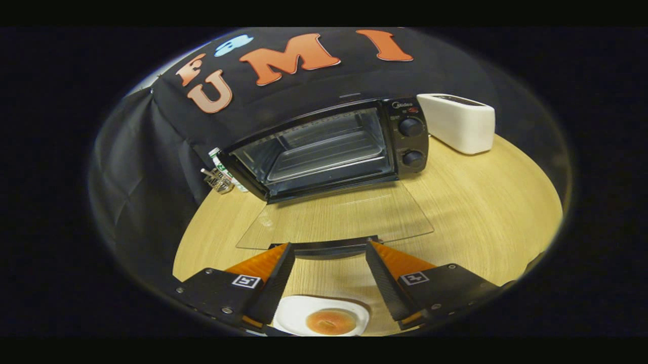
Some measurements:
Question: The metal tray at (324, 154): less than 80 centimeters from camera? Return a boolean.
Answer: true

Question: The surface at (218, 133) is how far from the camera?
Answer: 67.3 centimeters

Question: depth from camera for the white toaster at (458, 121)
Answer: 23.6 centimeters

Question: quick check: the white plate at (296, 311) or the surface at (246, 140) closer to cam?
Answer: the white plate at (296, 311)

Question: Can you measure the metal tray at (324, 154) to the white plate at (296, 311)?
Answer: 33.9 centimeters

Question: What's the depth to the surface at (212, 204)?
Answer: 56.8 centimeters

